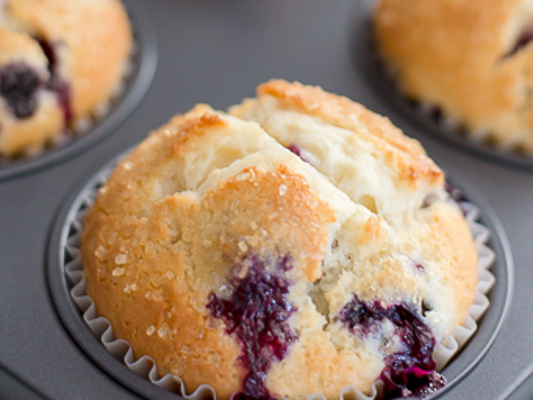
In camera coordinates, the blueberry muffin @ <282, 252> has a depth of 31.6 cm.
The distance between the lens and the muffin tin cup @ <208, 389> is 31.1 cm.
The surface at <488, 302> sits 33.2 cm from the camera.
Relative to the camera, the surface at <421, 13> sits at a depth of 38.4 cm.
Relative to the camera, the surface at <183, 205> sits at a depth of 32.4 cm.
